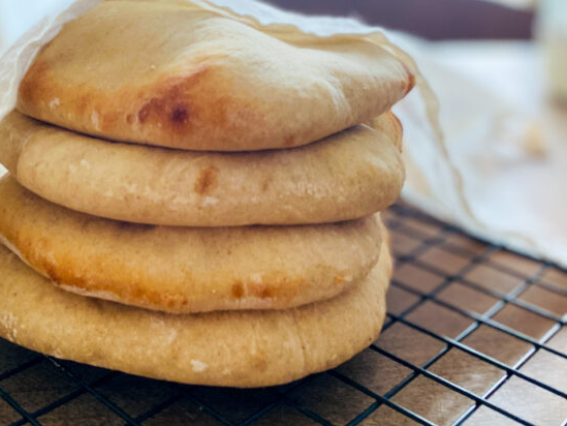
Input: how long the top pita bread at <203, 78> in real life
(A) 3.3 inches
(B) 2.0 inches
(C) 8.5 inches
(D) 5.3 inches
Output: (D)
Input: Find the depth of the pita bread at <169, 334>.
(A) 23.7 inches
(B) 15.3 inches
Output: (B)
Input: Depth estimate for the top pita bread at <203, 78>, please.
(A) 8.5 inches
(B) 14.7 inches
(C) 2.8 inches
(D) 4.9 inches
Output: (B)
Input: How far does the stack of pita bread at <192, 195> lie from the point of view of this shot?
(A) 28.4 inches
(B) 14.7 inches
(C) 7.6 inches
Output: (B)
